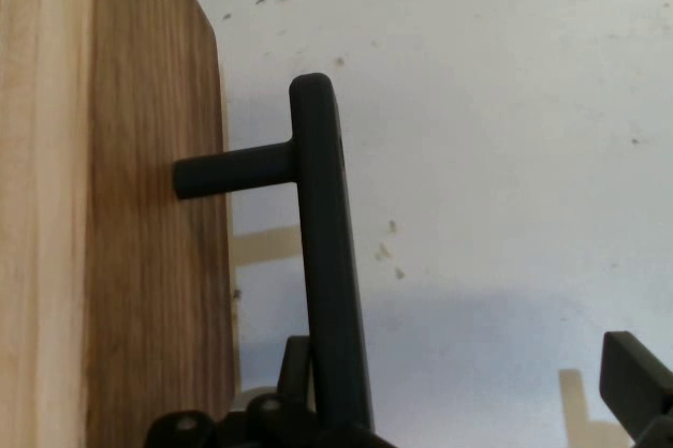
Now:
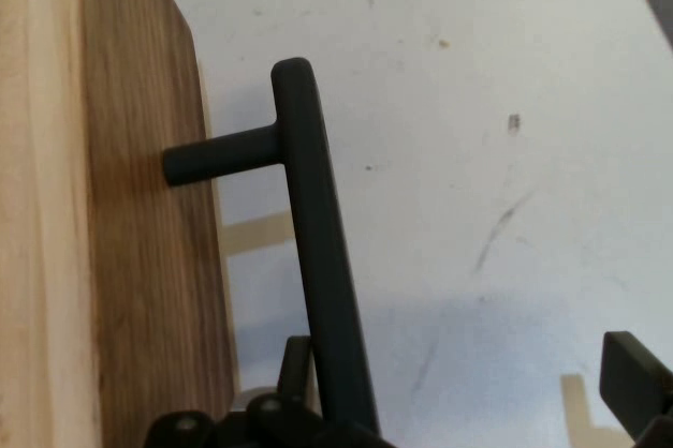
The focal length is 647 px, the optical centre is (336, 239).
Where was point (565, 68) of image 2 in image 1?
out of view
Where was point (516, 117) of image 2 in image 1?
out of view
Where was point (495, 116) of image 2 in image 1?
out of view
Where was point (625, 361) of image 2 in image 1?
on the gripper
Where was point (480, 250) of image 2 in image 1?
out of view
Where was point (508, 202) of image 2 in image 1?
out of view
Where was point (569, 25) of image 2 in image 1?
out of view
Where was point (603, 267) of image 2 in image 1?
out of view
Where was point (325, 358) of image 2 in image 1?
moved
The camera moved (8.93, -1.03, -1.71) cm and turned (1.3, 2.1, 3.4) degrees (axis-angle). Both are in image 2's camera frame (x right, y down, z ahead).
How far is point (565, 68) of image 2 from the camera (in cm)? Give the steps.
Match in image 1: out of view, so can't triangulate
Depth ~ 27.8 cm
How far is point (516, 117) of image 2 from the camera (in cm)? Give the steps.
Match in image 1: out of view, so can't triangulate
Depth ~ 27.4 cm
